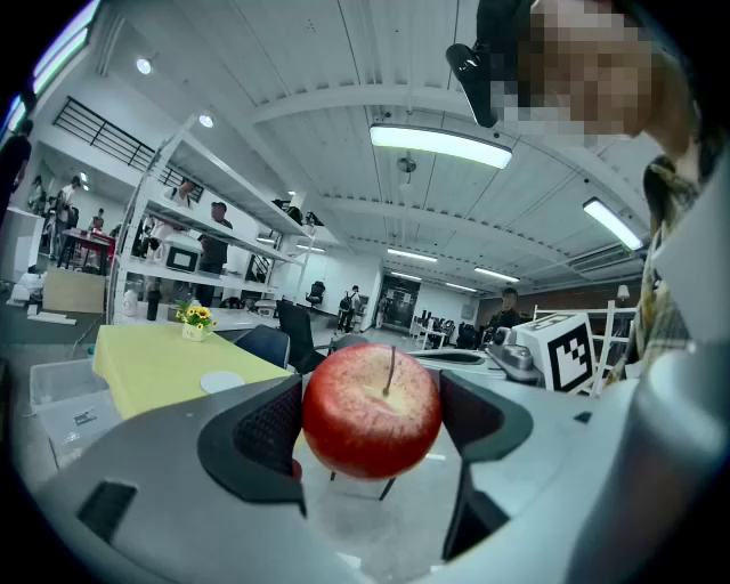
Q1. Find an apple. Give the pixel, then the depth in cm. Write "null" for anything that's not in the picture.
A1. (371, 411), 8 cm

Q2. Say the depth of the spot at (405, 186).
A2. 182 cm

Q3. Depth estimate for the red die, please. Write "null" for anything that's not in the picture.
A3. null

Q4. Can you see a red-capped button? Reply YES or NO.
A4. NO

